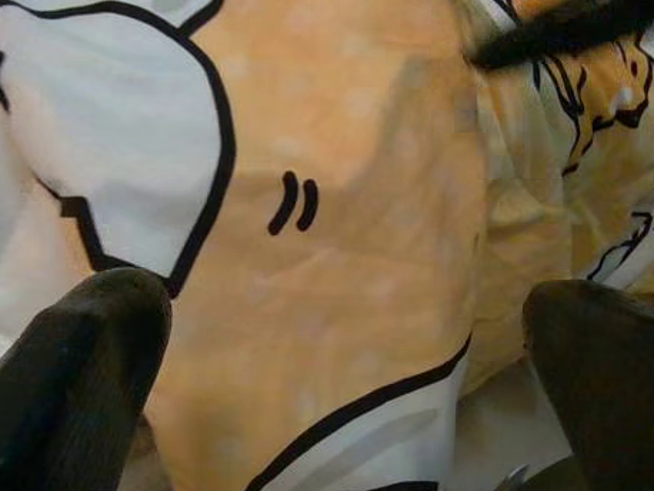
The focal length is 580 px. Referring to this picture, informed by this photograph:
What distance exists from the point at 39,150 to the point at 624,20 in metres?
0.202

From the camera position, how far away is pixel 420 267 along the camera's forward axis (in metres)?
0.224

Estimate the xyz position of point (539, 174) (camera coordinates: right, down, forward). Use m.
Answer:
(0.110, -0.037, 0.304)

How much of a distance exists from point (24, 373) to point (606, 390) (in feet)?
0.246

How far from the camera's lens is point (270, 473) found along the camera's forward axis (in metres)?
0.199

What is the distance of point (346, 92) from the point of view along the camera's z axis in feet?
0.718

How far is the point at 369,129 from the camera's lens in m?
0.216

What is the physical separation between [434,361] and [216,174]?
112mm

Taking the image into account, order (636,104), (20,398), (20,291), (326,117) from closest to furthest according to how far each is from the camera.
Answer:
(20,398) < (20,291) < (326,117) < (636,104)

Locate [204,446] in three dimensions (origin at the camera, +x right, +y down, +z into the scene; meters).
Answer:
(-0.041, 0.067, 0.190)

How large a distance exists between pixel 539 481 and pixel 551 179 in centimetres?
28.8

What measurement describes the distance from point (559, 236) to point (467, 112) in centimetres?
12.6

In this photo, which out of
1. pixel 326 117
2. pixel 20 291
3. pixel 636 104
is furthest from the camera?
pixel 636 104

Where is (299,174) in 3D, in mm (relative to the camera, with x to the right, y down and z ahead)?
(-10, -26, 213)

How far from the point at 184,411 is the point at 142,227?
0.061 meters

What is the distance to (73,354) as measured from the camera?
0.222 ft

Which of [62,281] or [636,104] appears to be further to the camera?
[636,104]

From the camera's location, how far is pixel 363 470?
219 mm

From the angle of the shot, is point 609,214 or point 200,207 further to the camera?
point 609,214

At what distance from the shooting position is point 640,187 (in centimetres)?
43.8

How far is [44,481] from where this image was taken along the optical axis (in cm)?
5.9

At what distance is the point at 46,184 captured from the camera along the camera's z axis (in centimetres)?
18.3

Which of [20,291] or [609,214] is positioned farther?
[609,214]
